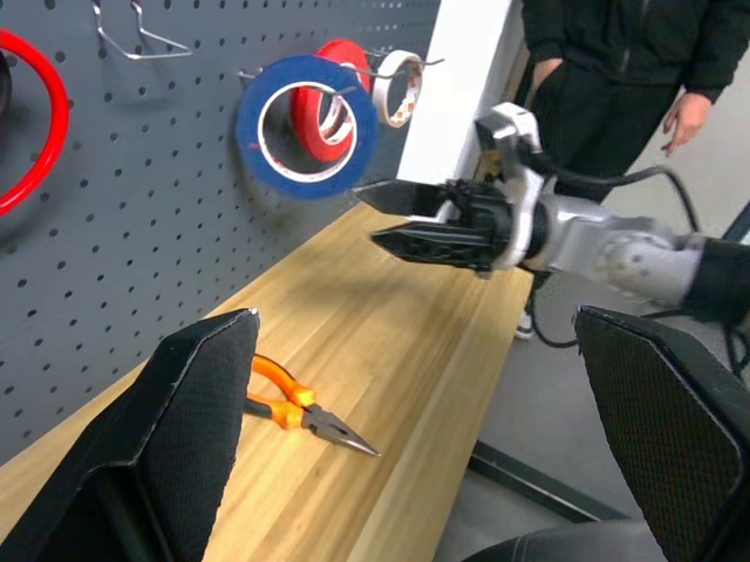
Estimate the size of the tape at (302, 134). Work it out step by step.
True span: about 11.4 cm
Endpoints: (276, 187), (338, 65)
Span in the image = sqrt((338 - 276)^2 + (187 - 65)^2) = 137 px
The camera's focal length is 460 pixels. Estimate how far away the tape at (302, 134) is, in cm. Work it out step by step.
Depth = focal length * true span / span in the image = 460 * 11.4 / 137 = 38.3 cm
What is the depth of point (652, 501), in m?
0.074
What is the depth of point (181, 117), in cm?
31.0
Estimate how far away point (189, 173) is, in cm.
33.9
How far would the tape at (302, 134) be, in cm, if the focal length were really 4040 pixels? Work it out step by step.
Depth = focal length * true span / span in the image = 4040 * 11.4 / 137 = 336.2 cm
